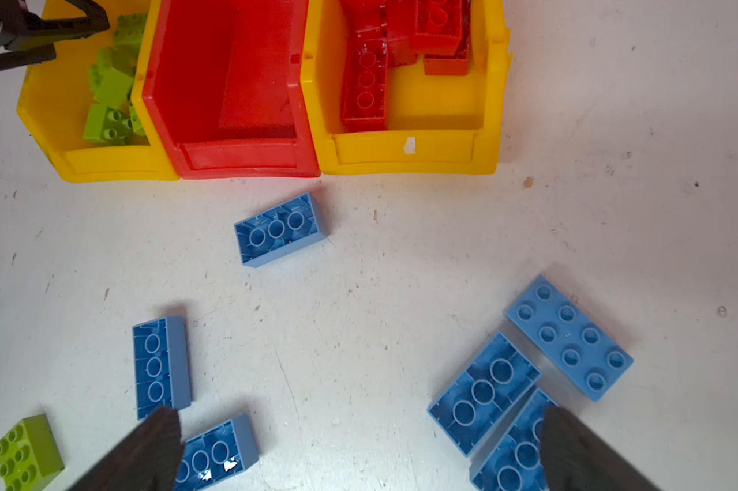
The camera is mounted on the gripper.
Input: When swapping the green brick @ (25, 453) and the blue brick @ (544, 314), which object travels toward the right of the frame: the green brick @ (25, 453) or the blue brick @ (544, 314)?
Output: The green brick.
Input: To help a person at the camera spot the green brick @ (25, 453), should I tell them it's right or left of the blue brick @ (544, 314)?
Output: Left.
